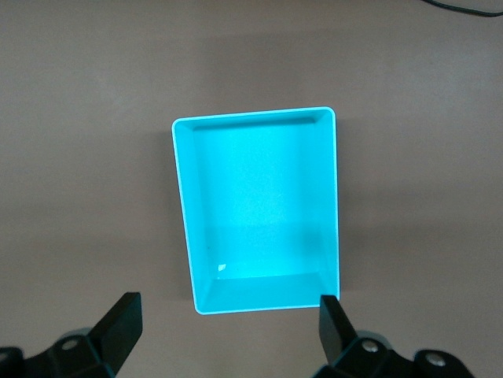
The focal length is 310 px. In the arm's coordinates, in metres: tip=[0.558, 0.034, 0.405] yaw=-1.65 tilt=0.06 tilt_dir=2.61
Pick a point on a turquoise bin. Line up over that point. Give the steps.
Turquoise bin: pixel (257, 172)
Where the gripper would land: (250, 186)
Gap right in the image ~ 0.012 m
Gap up in the image ~ 0.025 m
Image right, in the arm's axes = (cos(yaw), sin(yaw)) = (cos(-1.65), sin(-1.65)) = (-0.079, -0.997)
Image up, in the arm's axes = (-sin(yaw), cos(yaw)) = (0.997, -0.079)
Move = gap right * image right + gap up * image up = 0.012 * (-0.079, -0.997) + 0.025 * (0.997, -0.079) = (0.024, -0.014) m
Goal = tip + move = (0.558, 0.034) + (0.024, -0.014) = (0.582, 0.020) m
Length of the move = sqrt(0.024**2 + (-0.014)**2) = 0.028 m
Lined up before moving (within 0.02 m)? 0.028 >= 0.02, so no
